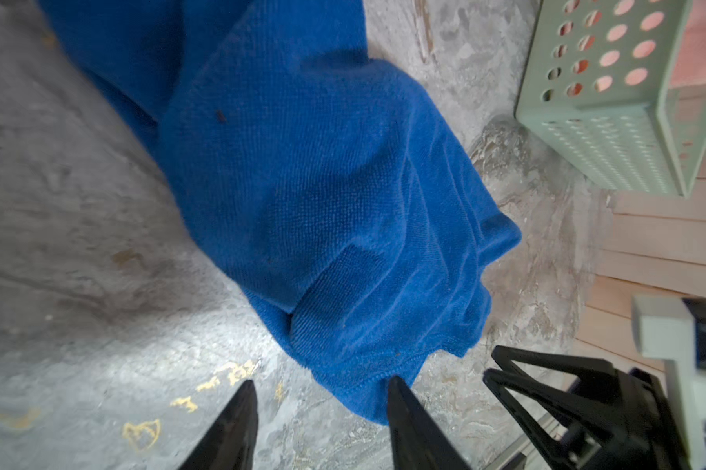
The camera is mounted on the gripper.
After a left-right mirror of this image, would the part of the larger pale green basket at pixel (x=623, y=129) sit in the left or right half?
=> left
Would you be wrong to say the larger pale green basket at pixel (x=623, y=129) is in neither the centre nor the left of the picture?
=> no
